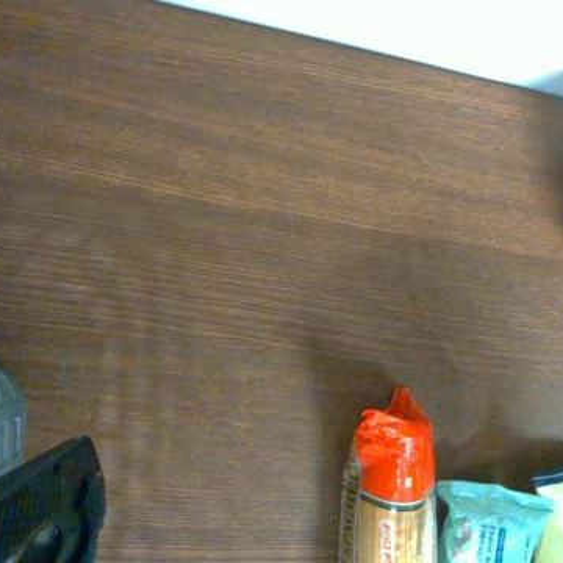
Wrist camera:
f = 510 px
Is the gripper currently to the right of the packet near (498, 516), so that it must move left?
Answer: Nope.
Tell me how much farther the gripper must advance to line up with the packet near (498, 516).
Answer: That'd be 18.5 cm.
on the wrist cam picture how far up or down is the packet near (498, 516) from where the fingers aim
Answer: Around 24.3 cm down, I think.
